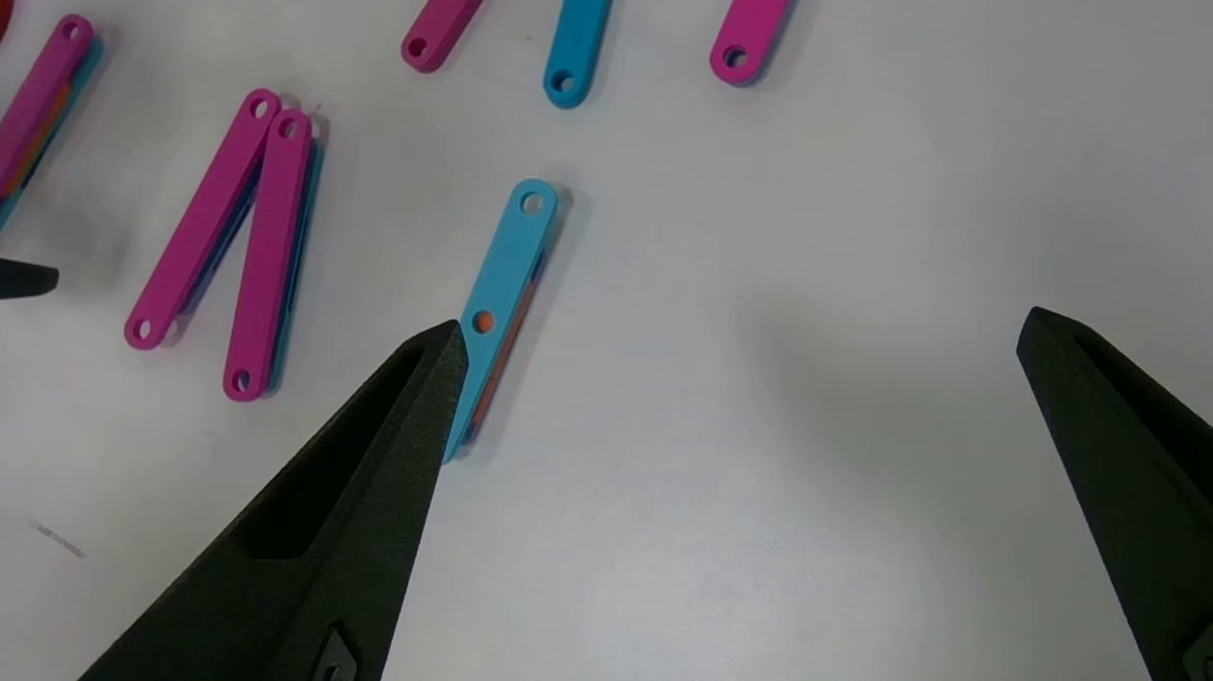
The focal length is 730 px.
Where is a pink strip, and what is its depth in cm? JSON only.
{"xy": [186, 254], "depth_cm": 31.9}
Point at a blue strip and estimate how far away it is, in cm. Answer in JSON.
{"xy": [572, 62], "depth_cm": 29.2}
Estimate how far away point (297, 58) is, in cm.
33.4
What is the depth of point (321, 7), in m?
0.34
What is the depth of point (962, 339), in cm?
25.1
